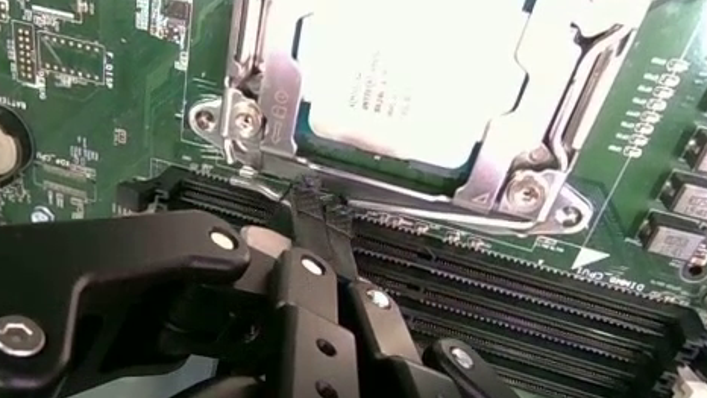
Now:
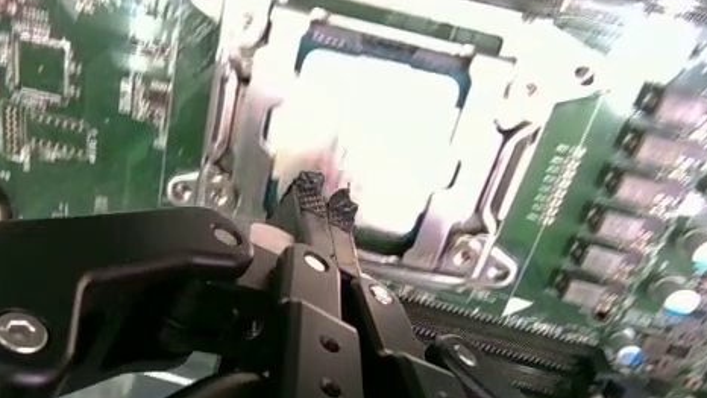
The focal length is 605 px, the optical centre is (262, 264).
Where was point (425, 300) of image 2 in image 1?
[481, 247]
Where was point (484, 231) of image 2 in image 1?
[553, 165]
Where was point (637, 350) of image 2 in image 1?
out of view
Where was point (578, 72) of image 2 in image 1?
out of view
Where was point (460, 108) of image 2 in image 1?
[529, 12]
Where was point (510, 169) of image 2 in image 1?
[589, 87]
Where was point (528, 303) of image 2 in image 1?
[605, 254]
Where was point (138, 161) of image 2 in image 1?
[159, 86]
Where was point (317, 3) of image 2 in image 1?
out of view
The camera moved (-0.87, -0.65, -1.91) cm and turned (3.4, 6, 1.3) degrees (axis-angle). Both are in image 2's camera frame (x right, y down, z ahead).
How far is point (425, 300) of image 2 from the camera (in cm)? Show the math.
Match in image 1: (481, 247)
Lens distortion: small
Corrected for the turn = (481, 247) rotated by (-3.4, -6, -1.3) degrees = (412, 279)
Parallax in y = 279 - 300 = -21 px
Pixels from centre = 279 - 264 = 15 px
Depth = (focal length · move down - pixels from centre · move ahead) / parallax = (605 · (-0.65) - 15 · (-1.91)) / (-21) = (-393.25 - (-28.65)) / (-21) = -364.6 / (-21) = 17.4 cm
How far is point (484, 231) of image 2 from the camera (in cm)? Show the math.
Match in image 1: (553, 165)
Lens distortion: small
Corrected for the turn = (553, 165) rotated by (-3.4, -6, -1.3) degrees = (475, 199)
Parallax in y = 199 - 231 = -32 px
Pixels from centre = 199 - 264 = -65 px
Depth = (focal length · move down - pixels from centre · move ahead) / parallax = (605 · (-0.65) - (-65) · (-1.91)) / (-32) = (-393.25 - 124.15) / (-32) = -517.4 / (-32) = 16.2 cm
